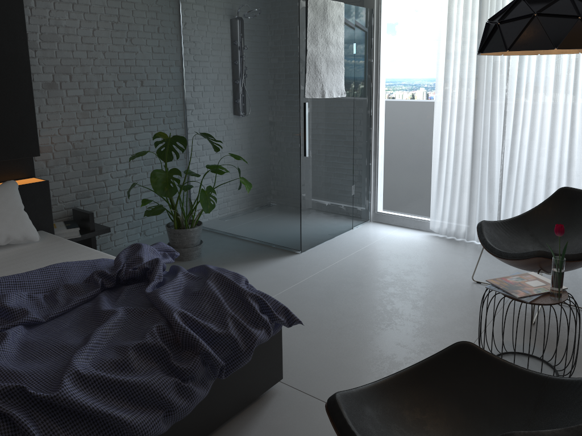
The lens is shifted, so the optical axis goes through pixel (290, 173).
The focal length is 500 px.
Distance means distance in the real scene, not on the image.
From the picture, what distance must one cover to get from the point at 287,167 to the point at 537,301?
231 cm

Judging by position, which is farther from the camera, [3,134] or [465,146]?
[465,146]

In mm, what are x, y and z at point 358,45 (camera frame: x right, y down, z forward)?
(622, -1180, 4640)

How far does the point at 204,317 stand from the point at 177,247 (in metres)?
2.22

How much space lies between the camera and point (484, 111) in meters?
4.23

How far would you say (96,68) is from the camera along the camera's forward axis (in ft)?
13.5

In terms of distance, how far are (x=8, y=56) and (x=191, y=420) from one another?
2.74m

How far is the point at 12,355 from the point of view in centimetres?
179

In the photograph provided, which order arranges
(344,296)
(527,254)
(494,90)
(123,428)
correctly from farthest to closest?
(494,90) > (344,296) > (527,254) > (123,428)

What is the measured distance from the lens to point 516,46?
2.07 metres

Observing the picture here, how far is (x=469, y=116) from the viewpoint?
4.34 meters

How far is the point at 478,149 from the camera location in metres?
4.34

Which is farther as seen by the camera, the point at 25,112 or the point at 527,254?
the point at 25,112

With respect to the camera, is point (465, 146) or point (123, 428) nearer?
point (123, 428)

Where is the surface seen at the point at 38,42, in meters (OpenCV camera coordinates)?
(-1.88, -0.97, 3.73)

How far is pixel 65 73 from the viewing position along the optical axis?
12.9 feet

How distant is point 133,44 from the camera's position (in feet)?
14.3

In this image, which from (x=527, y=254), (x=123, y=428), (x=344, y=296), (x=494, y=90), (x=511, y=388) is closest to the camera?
(x=123, y=428)

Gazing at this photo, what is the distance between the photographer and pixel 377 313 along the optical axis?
125 inches

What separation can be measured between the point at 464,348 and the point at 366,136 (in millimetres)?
3185

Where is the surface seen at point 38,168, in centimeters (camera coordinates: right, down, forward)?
(-192, -4, 383)

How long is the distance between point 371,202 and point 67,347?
3722 millimetres

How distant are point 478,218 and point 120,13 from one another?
3552 millimetres
